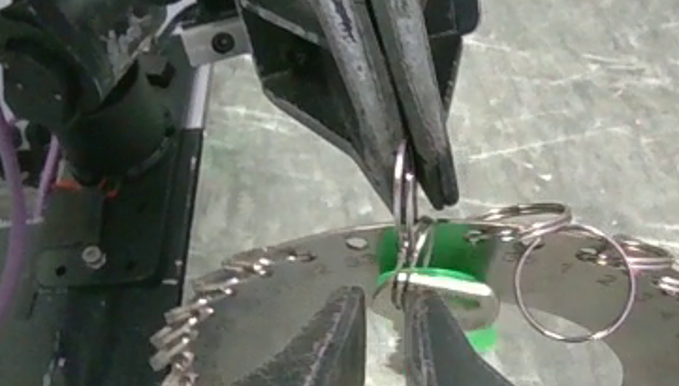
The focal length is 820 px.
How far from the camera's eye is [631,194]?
457mm

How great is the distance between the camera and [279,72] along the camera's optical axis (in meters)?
0.208

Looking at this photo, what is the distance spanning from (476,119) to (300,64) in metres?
0.319

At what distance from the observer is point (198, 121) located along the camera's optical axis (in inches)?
21.40

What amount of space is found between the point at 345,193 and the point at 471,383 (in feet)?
1.299

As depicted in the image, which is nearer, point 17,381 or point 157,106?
point 17,381

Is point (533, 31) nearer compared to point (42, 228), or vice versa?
point (42, 228)

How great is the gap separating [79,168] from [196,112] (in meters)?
0.089

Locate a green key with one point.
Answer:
(446, 249)

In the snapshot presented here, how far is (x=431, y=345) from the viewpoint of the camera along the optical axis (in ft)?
0.359

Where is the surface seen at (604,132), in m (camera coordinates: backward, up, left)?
(-0.487, 0.037, -0.163)

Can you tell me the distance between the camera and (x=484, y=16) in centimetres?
56.3

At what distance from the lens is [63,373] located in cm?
44.1

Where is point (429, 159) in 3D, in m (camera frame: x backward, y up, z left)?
(-0.145, 0.006, -0.016)

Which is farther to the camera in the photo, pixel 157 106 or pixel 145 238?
pixel 157 106

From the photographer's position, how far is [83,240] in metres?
0.483

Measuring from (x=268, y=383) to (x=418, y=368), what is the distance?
0.062 feet

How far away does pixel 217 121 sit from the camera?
0.543m
